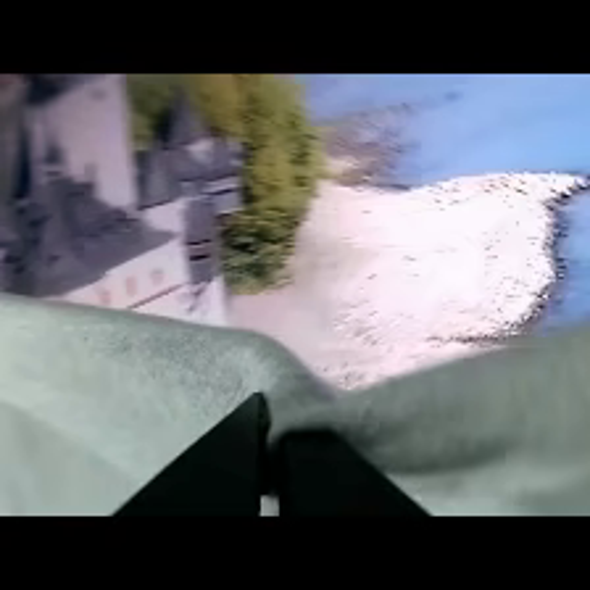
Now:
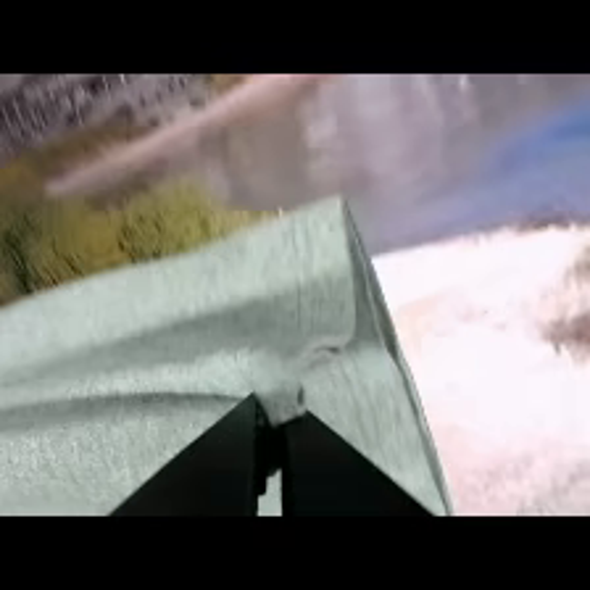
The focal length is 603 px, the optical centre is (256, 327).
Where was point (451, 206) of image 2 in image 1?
out of view
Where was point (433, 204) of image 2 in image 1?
out of view
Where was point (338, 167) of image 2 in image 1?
out of view
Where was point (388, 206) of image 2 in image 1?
out of view
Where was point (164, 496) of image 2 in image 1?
on the gripper
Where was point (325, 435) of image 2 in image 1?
on the gripper
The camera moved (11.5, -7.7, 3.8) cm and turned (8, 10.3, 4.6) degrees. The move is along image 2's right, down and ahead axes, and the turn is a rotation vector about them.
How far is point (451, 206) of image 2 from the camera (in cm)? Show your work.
Match in image 1: out of view, so can't triangulate
Depth by eye: about 27.5 cm
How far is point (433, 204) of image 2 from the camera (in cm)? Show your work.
Match in image 1: out of view, so can't triangulate
Depth by eye: about 27.8 cm
